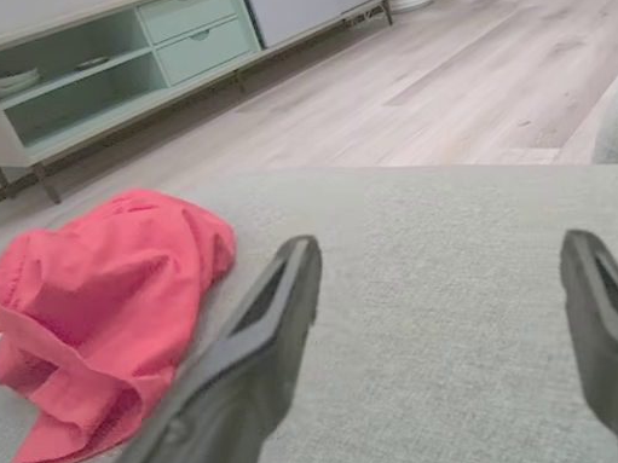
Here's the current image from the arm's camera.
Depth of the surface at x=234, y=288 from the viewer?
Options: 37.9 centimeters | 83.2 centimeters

37.9 centimeters

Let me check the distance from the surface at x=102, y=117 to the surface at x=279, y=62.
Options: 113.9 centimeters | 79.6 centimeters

113.9 centimeters

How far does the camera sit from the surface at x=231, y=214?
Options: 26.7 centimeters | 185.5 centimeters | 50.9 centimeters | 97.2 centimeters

50.9 centimeters

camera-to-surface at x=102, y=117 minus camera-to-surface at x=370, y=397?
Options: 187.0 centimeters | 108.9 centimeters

187.0 centimeters

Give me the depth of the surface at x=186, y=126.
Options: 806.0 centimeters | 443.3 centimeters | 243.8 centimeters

243.8 centimeters

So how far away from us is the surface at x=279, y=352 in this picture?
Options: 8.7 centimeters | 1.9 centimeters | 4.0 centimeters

8.7 centimeters

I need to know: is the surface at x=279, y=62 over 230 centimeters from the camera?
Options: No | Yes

Yes

